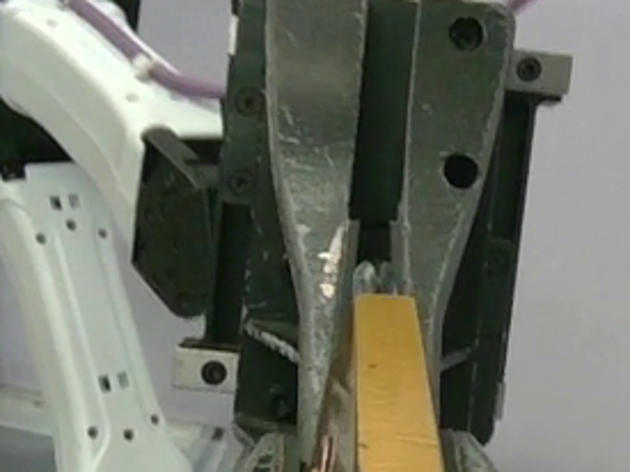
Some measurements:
### Let me know the depth of point x=434, y=92. I need it in m. A rough figure will do. Leave out the unit.
0.21

### Where along the depth axis is point x=468, y=468, counting from the camera? I need it in m. A rough figure will do. Leave out the unit.
0.12

### Any idea how far point x=619, y=342 is from point x=468, y=468? I need it in m. A rough figure will do. Leave out the unit.
0.69

### Where along the depth axis is point x=509, y=131, counting from the camera? I need it in m. A rough figure will do. Leave out the unit.
0.23

### At what distance from the camera does point x=596, y=81 appear? I need it in m. A rough figure will do. Leave out the unit.
0.71

### Estimate how far from the lens point x=619, y=342 is. I need it in m. A rough figure will do. Leave out the unit.
0.77

